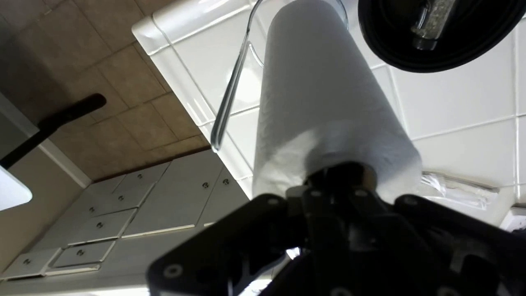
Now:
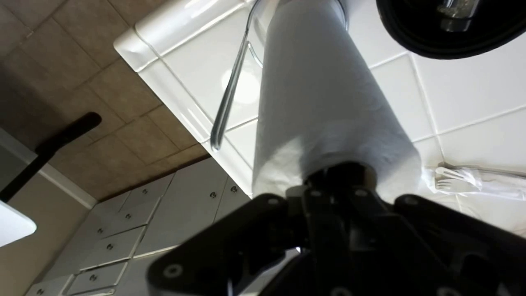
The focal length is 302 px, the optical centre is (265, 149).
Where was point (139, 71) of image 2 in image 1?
[151, 55]
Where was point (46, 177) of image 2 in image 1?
[45, 152]
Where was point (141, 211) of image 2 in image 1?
[134, 195]
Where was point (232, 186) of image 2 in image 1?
[225, 178]
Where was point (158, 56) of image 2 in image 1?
[169, 44]
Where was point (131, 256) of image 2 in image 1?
[120, 236]
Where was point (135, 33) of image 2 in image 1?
[152, 20]
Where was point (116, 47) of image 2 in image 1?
[134, 31]
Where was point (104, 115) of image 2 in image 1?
[109, 98]
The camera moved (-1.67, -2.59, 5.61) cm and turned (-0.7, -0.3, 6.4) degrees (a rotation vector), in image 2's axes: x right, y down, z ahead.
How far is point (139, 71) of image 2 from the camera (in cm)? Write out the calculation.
Match in image 1: (151, 55)
Lens distortion: small
With the camera's turn undone = (151, 55) rotated by (0.7, 0.3, -6.4) degrees = (142, 64)
Shift in y = 64 - 71 = -7 px, too small to triangulate
Depth: about 45.2 cm
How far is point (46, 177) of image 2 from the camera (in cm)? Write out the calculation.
Match in image 1: (45, 152)
Lens distortion: small
With the camera's turn undone = (45, 152) rotated by (0.7, 0.3, -6.4) degrees = (49, 173)
Shift in y = 173 - 177 = -4 px, too small to triangulate
Depth: about 217.8 cm
